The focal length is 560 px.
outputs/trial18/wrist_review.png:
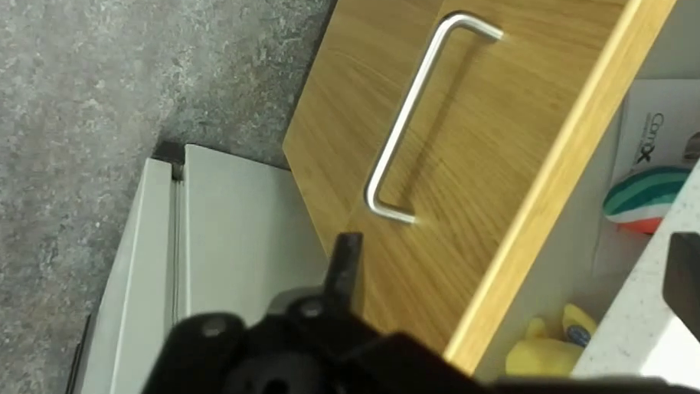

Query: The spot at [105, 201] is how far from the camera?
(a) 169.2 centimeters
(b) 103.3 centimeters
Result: (b)
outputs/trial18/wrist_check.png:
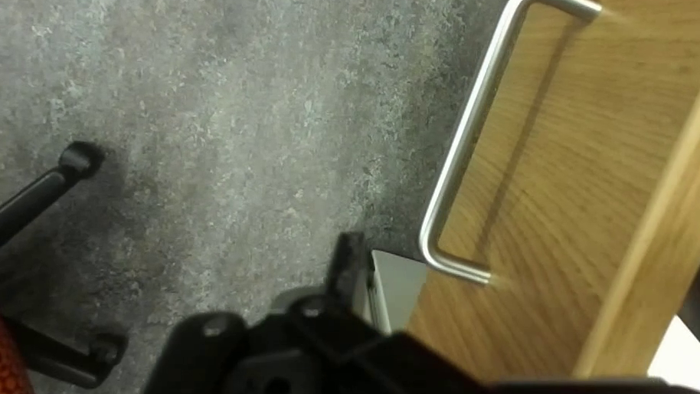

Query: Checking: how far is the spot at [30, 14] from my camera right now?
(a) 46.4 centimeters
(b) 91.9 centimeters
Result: (b)
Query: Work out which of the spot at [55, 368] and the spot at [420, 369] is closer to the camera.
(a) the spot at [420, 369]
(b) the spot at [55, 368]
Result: (a)
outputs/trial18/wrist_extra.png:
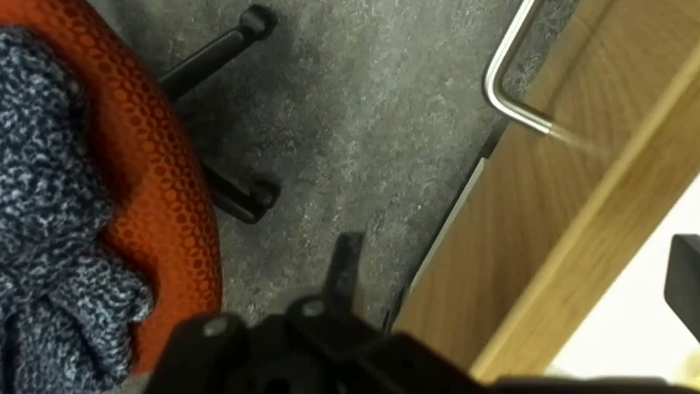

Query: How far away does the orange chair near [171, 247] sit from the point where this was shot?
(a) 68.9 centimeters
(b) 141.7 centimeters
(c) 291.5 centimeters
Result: (a)
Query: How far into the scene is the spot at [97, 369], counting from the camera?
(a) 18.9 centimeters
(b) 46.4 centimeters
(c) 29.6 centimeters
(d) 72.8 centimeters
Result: (d)
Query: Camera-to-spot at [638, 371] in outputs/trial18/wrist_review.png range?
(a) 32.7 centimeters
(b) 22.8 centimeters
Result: (b)
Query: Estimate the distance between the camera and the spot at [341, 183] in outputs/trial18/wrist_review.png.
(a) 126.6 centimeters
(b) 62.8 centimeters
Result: (b)
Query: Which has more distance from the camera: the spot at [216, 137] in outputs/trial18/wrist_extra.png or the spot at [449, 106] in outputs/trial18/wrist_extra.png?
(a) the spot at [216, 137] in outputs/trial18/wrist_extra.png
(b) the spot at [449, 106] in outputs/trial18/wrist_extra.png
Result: (a)
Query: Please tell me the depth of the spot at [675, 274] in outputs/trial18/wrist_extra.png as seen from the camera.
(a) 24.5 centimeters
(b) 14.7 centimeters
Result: (b)
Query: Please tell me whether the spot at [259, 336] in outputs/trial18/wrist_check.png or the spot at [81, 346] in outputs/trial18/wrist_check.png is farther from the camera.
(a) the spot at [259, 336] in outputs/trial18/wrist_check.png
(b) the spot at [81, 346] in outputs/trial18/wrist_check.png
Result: (b)
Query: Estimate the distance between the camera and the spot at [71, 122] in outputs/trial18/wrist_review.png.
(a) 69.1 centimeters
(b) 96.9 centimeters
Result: (b)
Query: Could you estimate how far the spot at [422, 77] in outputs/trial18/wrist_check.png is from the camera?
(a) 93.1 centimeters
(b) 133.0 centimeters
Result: (a)
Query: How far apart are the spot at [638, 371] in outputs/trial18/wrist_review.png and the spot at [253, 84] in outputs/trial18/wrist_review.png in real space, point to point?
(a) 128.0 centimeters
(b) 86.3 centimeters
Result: (b)
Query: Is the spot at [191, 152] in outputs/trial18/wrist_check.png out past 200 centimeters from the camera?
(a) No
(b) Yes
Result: (a)
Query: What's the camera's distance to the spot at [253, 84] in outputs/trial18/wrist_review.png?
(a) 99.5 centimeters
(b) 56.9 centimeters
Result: (a)
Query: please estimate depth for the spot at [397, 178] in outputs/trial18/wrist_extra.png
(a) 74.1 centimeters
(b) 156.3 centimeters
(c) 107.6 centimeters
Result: (c)
